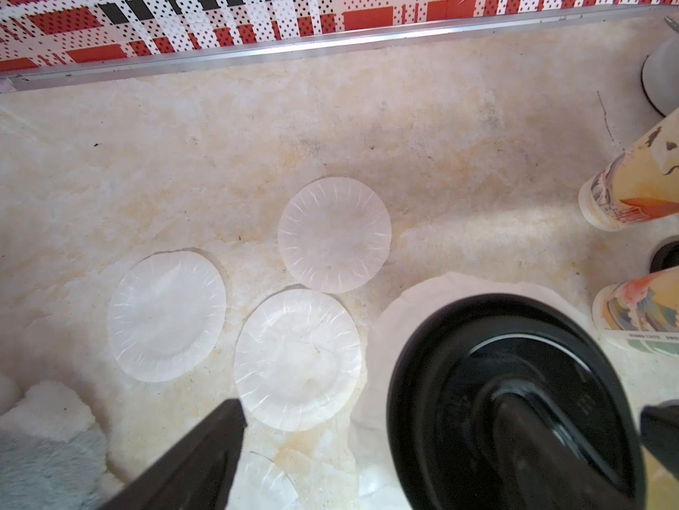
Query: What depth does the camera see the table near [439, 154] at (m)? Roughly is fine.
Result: 0.32
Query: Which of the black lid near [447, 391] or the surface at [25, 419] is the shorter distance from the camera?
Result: black lid near [447, 391]
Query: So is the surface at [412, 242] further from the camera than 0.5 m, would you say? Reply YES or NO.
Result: NO.
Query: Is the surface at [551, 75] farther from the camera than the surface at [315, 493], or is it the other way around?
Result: surface at [551, 75]
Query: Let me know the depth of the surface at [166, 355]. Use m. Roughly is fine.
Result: 0.29
